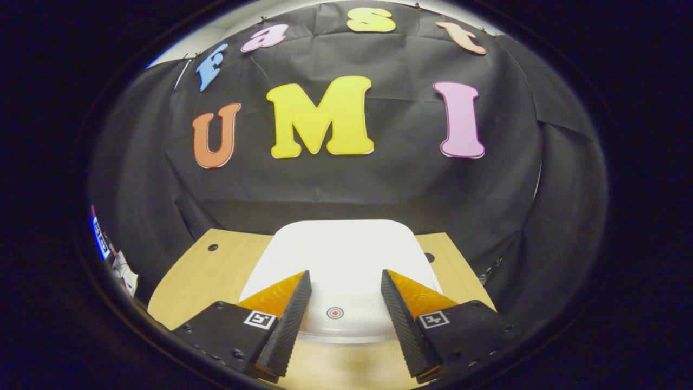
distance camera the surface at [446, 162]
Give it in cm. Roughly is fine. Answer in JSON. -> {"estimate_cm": 49}
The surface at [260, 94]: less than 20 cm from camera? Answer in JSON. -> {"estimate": false}
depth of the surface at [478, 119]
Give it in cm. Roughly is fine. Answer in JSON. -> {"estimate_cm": 39}
